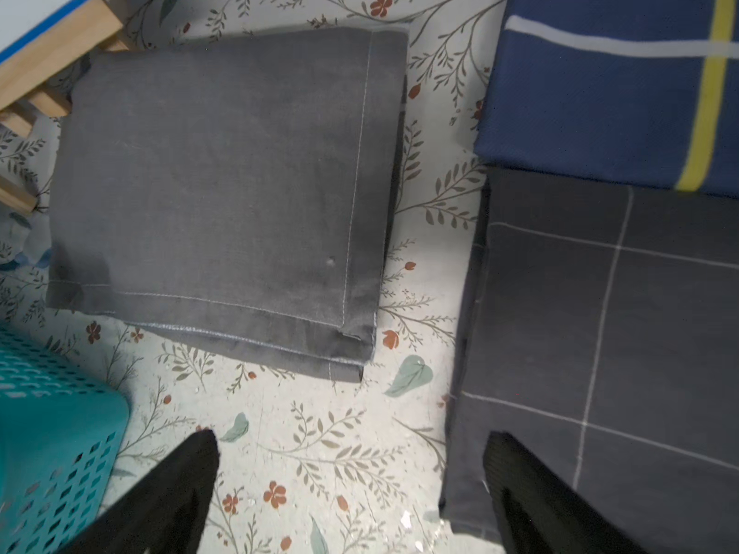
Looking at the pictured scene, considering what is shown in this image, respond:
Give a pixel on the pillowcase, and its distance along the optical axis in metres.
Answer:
[222, 191], 0.181 metres

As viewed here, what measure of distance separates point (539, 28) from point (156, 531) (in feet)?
0.859

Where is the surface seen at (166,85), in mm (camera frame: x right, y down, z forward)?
(-123, -108, 180)

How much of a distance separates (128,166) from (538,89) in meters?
0.254

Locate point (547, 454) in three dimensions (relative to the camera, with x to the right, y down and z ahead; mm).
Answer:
(91, 85, 165)

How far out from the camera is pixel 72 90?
8.21 inches

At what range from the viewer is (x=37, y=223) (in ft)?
0.878

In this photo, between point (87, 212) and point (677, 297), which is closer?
point (677, 297)

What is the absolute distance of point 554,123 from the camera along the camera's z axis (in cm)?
17.5

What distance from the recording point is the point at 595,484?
0.161m

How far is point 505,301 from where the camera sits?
171 mm

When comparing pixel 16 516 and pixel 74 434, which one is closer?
pixel 16 516

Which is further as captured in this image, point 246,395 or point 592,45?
point 246,395

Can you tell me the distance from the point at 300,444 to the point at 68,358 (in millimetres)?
218

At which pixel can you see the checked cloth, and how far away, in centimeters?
[644, 335], 16.1 centimeters

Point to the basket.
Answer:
(20, 432)

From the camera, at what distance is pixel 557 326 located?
0.168 m

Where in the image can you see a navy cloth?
[619,96]

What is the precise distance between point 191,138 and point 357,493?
232 mm

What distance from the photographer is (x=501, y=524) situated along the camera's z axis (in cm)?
9.0

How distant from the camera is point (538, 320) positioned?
6.65 inches
